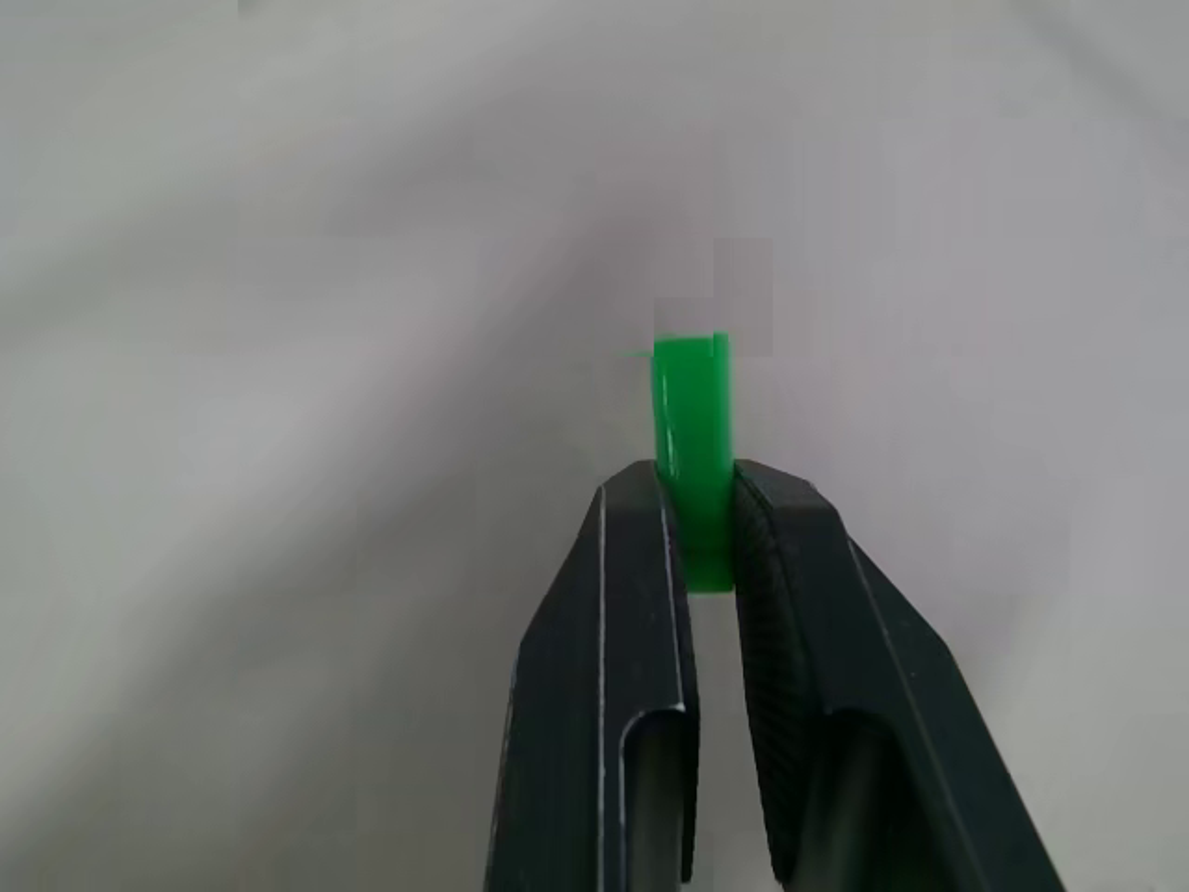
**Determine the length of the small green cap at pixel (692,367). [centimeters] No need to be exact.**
3

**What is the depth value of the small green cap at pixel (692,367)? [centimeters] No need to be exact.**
9

